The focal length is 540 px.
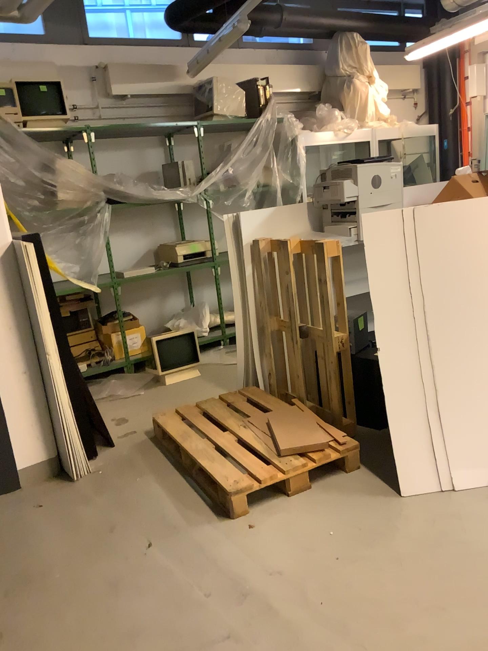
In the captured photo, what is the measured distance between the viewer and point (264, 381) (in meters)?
4.03

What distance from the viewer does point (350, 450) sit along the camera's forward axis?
2891mm

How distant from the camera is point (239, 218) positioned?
3768 millimetres

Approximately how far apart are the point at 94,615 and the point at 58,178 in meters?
3.36

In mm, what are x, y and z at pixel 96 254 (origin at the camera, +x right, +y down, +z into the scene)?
(-1273, -557, 4695)

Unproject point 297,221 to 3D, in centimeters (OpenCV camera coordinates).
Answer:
(39, -69, 386)

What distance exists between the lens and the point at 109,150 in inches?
186

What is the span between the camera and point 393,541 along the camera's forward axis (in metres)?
2.29

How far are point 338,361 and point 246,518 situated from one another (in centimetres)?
111

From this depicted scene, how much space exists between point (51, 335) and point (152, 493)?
3.39ft

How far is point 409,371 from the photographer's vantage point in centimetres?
269

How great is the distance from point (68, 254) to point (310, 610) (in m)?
3.45

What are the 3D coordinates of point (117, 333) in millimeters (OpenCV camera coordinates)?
(-1131, 133, 4844)

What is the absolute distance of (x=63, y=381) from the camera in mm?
3072

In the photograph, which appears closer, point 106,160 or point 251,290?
point 251,290

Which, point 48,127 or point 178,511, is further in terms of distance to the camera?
point 48,127

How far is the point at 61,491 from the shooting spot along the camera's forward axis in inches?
121

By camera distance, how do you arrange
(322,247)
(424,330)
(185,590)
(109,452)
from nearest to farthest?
1. (185,590)
2. (424,330)
3. (322,247)
4. (109,452)

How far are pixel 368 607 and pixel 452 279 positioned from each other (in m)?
1.54

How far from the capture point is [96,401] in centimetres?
434

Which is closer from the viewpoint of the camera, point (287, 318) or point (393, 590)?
point (393, 590)

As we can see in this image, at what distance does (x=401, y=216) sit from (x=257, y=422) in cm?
149

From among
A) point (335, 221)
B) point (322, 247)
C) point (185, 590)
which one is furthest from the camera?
point (335, 221)
